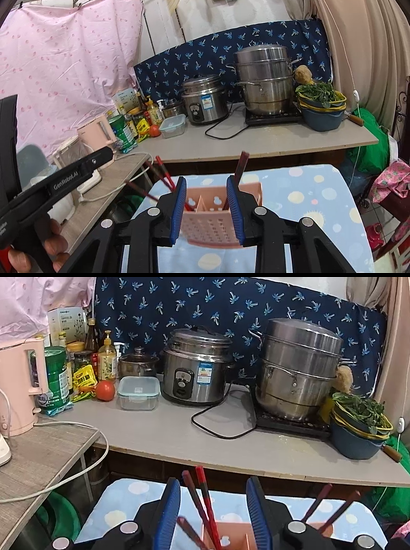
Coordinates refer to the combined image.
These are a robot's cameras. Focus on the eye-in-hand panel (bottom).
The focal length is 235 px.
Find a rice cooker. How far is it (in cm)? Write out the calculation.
Location: (196, 368)
Edges: (163, 364), (226, 372)
Size in the image = sqrt((226 - 163)^2 + (372 - 364)^2) = 64 px
True size ≈ 22.8 cm
Distance from the camera = focal length * true size / size in the image = 235 * 22.8 / 64 = 83.7 cm
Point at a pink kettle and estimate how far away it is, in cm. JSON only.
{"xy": [16, 388], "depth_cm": 44.5}
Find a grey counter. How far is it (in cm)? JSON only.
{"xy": [173, 426], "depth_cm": 72.0}
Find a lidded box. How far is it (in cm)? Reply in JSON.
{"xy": [138, 392], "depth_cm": 74.4}
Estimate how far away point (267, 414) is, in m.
0.788
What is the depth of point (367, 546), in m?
0.060
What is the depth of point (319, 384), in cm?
70.3
